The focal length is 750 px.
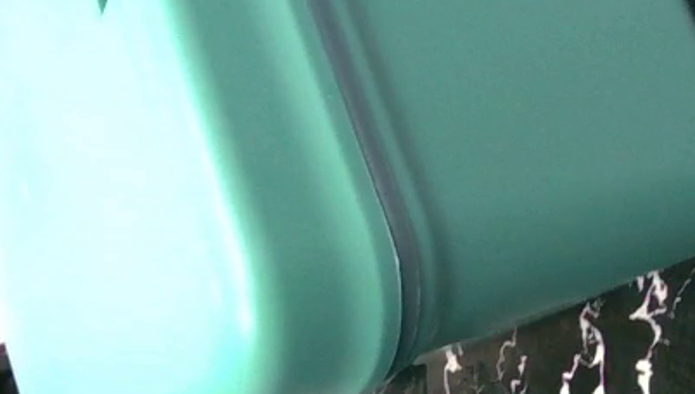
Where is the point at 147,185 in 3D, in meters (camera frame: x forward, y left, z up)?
(0.150, 0.037, 0.002)

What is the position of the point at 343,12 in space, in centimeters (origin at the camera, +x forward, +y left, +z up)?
(15.0, 0.0, 3.5)

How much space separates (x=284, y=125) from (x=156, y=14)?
28 mm

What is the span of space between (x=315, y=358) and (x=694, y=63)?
12.6cm

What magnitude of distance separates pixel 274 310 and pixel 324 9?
0.194ft

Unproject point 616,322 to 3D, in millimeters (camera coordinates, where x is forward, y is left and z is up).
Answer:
(239, -90, -42)

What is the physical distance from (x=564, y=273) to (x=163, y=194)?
8.3 cm

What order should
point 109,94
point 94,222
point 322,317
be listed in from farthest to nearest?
point 94,222, point 109,94, point 322,317

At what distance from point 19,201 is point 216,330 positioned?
12.1 centimetres

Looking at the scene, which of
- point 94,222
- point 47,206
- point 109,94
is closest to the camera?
point 109,94

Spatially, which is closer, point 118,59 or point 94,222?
point 118,59

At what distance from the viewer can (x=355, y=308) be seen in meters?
0.13

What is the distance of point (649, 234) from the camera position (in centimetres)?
16.8

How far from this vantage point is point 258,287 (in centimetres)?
12.8

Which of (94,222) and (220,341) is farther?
(94,222)

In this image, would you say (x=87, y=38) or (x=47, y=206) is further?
(x=47, y=206)

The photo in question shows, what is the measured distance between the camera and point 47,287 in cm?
23.0

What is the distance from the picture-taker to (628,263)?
6.72 inches

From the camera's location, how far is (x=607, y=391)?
246 millimetres

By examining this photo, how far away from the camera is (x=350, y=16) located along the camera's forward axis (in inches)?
5.92

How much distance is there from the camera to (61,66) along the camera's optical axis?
17.7 centimetres

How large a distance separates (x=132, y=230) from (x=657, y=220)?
11.7 centimetres

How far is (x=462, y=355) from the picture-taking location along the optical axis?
1.021ft
